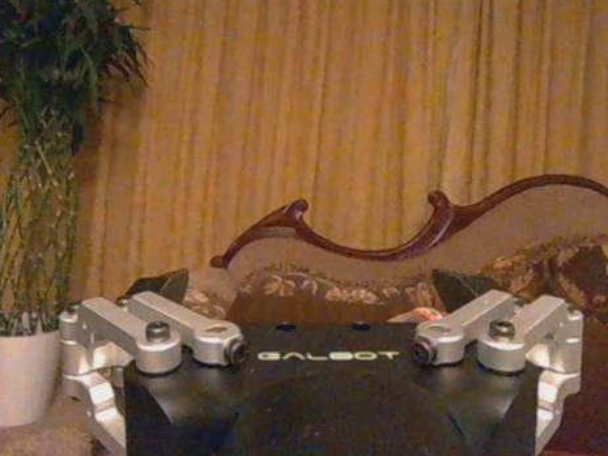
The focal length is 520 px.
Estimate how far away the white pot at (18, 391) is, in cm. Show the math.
True size ≈ 34.4 cm
Endpoints: (18, 336), (18, 425)
Apparent size = 425 - 336 = 89 px
Distance from the camera = focal length * true size / apparent size = 520 * 34.4 / 89 = 201.0 cm
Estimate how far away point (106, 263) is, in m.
2.646
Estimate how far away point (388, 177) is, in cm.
263.0
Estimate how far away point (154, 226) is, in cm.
265.5
